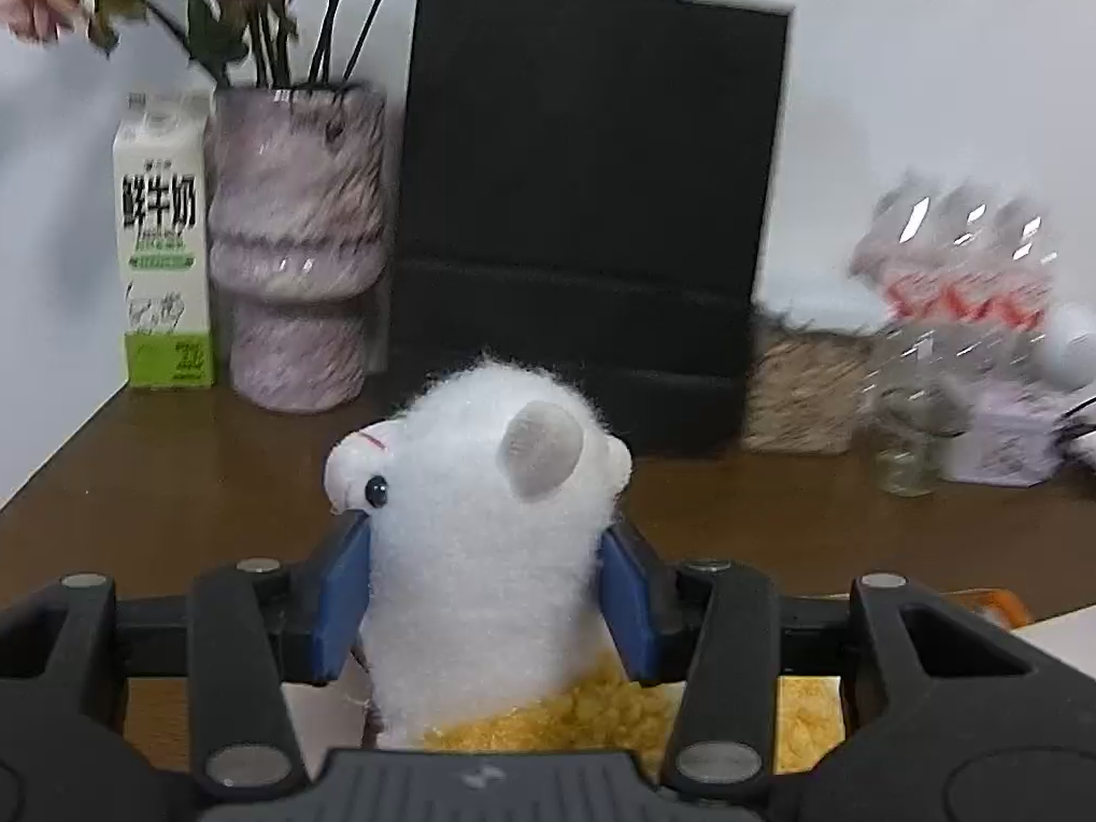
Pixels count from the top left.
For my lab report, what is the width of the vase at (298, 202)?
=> 0.128 m
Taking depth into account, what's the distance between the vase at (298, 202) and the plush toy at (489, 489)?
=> 0.435 m
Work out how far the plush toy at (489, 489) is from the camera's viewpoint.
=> 0.136 m
